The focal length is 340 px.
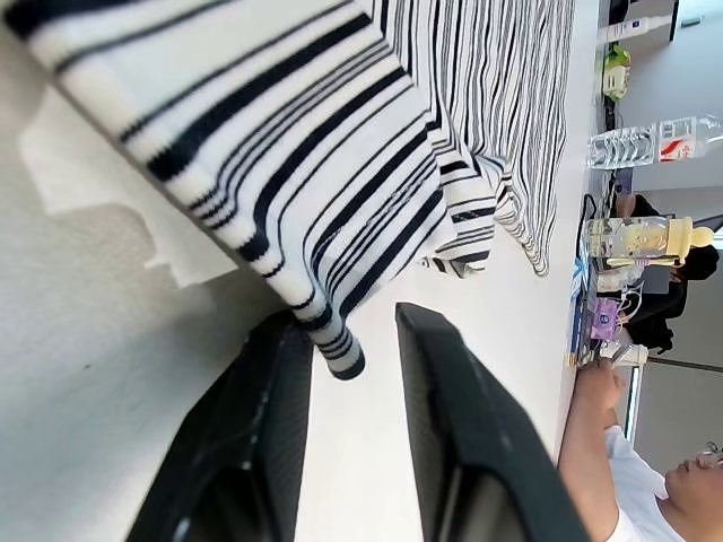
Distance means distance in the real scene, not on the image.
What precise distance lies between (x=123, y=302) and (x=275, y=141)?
0.043 metres

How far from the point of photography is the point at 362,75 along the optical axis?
84mm

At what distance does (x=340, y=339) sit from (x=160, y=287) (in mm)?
41

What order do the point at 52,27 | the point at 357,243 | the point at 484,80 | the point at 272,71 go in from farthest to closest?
1. the point at 484,80
2. the point at 357,243
3. the point at 272,71
4. the point at 52,27

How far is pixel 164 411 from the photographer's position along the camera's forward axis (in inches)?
2.90

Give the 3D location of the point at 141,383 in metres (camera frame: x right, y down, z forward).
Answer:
(-0.045, 0.019, 0.070)

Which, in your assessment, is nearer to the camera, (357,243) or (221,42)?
(221,42)

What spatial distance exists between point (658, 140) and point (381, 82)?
0.778 metres

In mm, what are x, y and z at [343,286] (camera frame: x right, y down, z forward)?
(-4, -1, 88)

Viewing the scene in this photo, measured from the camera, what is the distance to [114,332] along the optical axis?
0.065 metres

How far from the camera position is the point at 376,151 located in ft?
0.298

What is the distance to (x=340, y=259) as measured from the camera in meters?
0.087

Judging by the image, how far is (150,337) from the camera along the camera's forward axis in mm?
70

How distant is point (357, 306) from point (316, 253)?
2.1cm

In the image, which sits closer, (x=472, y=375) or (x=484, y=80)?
(x=472, y=375)

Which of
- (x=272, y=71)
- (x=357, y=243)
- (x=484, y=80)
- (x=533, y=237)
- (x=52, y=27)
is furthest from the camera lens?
(x=533, y=237)

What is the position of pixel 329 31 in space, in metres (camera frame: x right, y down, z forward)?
(-0.007, -0.058, 0.077)

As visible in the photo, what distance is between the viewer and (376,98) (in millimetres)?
88

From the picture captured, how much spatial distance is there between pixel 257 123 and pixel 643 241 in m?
0.822

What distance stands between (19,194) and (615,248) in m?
0.851

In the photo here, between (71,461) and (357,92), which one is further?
(357,92)

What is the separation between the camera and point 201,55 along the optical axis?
62mm

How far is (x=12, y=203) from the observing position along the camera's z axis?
53mm
